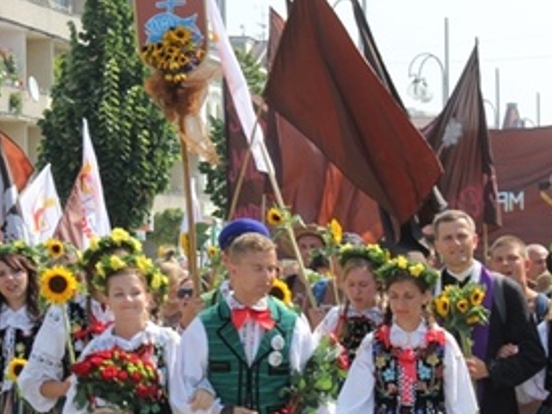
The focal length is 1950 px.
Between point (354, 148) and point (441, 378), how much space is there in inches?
104

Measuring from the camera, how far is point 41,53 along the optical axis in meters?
56.7

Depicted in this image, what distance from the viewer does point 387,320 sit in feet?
27.7

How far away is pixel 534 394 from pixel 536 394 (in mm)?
11

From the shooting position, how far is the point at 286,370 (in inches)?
327

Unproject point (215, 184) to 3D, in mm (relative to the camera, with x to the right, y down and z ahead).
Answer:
(-1250, -459, 40128)

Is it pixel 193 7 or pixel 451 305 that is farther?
pixel 193 7

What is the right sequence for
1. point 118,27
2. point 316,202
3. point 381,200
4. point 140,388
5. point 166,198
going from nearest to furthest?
point 140,388 → point 381,200 → point 316,202 → point 118,27 → point 166,198

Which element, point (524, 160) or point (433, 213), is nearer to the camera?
point (433, 213)

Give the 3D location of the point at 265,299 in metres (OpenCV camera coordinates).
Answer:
(-0.04, 0.40, 8.42)

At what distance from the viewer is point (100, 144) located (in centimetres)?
3510

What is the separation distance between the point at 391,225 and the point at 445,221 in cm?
180

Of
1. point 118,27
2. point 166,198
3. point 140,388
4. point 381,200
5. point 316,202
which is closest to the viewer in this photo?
point 140,388

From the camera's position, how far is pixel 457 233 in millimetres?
9030

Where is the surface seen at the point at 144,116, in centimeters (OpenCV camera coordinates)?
(-245, -170, 3627)

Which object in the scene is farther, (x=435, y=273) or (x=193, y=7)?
(x=193, y=7)

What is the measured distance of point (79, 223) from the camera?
1509 centimetres

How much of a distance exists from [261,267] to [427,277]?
72 cm

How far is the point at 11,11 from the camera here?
171 feet

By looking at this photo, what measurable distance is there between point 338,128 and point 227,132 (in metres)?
5.89

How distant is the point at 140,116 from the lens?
3617cm

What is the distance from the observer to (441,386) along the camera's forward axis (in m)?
8.26

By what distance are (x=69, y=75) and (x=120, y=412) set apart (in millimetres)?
28086
